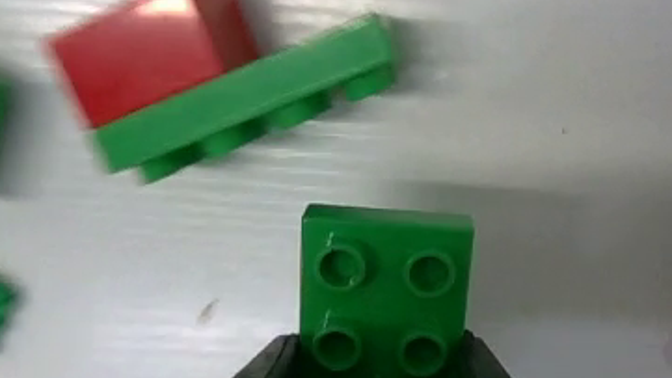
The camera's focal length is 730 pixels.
How far is the green two-by-four brick displaced sideways from the gripper fingers?
0.2 cm to the right
